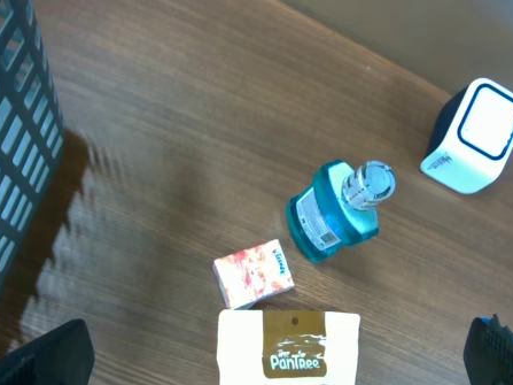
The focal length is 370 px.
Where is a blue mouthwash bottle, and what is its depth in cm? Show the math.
Pixel: (332, 210)
Edge pixels: (325, 166), (359, 241)
Apparent size = √((359 - 325)² + (241 - 166)²) = 82 px
Actual size ≈ 7.1 cm
Depth = focal length × actual size / apparent size = 370 × 7.1 / 82 = 32.0 cm
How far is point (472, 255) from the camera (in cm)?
49.3
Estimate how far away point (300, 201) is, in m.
0.39
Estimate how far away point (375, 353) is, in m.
0.42
